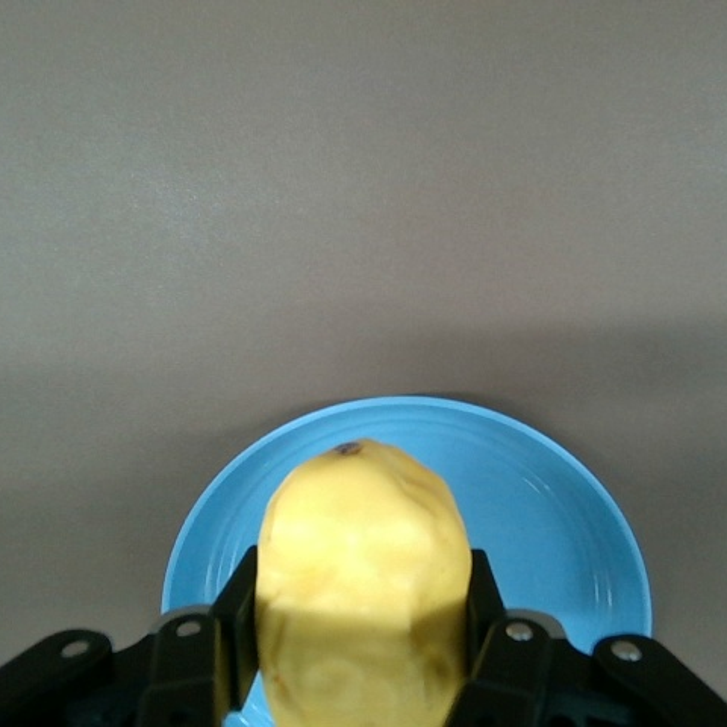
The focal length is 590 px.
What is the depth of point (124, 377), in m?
0.24
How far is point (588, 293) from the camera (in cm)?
23.7
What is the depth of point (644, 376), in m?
0.24
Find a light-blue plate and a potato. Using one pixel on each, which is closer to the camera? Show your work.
Light-blue plate: at (555, 536), depth ≈ 23.8 cm
Potato: at (364, 546), depth ≈ 12.6 cm
Depths: 12.6 < 23.8
Closer: potato
